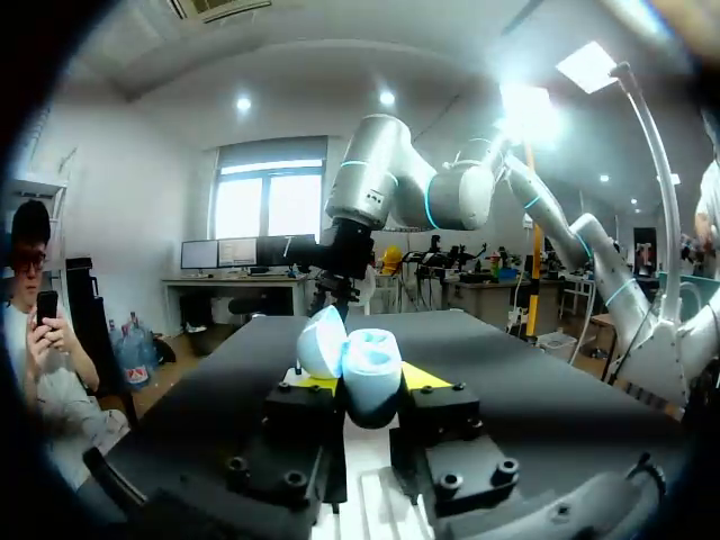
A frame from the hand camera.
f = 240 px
Between point 408,240 and the case at 362,362, which is at greater depth?
Answer: In this photo, of point 408,240 and the case at 362,362, the more distant one is point 408,240.
Range to point 284,284?
Answer: The depth of point 284,284 is 197 cm.
Camera distance of point 442,100?
Answer: Point 442,100 lies at roughly 206 cm from the camera.
Kindly provide the distance between point 215,136 and the case at 362,362.
Answer: The actual distance between point 215,136 and the case at 362,362 is close to 338 cm.
If you stretched a string from point 408,240 straight to point 334,88, how long would it be?
Answer: As the crow flies, point 408,240 to point 334,88 is 197 cm.
Depth to point 334,88, please.
Answer: The depth of point 334,88 is 187 cm.
What's the camera's distance to point 215,136?
Answer: From the lens, point 215,136 is about 216 cm away.
